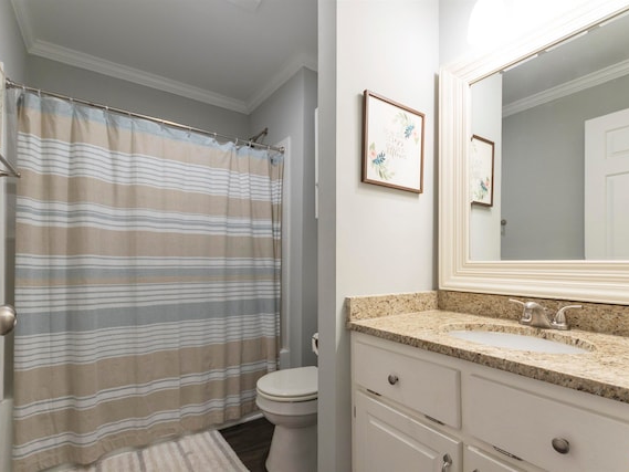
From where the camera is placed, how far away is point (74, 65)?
235cm

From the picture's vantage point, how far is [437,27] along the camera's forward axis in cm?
155

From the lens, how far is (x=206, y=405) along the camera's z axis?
2073 mm

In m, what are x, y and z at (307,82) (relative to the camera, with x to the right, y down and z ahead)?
(-0.05, -1.12, 2.36)

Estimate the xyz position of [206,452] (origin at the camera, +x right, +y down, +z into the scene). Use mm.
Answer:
(-604, 1213, 1827)

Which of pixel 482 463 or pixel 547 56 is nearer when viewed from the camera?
pixel 482 463

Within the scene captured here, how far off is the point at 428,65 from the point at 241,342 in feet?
6.51

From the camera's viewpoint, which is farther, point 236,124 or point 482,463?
point 236,124

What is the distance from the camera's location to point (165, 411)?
1.94 meters

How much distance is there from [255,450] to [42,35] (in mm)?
2902

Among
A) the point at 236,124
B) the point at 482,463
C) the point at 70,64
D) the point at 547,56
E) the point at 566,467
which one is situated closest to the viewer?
the point at 566,467

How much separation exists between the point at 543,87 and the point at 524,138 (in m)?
0.20

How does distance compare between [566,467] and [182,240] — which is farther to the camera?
[182,240]

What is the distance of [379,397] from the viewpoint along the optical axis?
107 centimetres

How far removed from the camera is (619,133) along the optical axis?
1044 millimetres

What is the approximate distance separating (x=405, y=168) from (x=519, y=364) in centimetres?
88

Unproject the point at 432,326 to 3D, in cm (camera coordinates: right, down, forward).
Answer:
(41, 31, 110)

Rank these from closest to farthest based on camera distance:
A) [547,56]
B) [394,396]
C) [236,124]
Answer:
[394,396], [547,56], [236,124]

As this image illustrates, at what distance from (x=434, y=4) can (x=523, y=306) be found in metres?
1.44

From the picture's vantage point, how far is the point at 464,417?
826 mm

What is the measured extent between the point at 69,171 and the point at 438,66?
1.96 m

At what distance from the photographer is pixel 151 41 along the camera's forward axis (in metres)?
2.18

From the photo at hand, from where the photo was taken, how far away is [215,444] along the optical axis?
1.90 m
